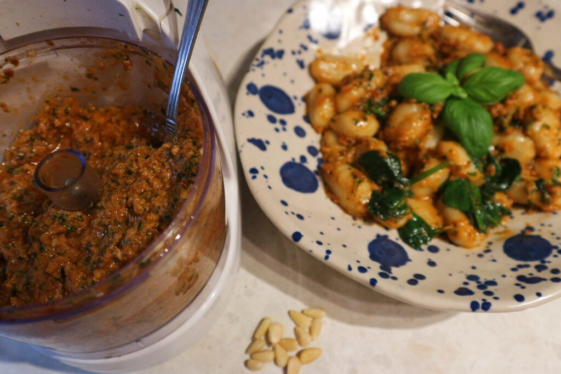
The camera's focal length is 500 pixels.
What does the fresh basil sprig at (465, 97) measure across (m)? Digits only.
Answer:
0.063
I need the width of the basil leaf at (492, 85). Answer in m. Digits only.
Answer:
0.023
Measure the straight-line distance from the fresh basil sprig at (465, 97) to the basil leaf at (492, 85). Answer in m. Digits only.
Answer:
0.017
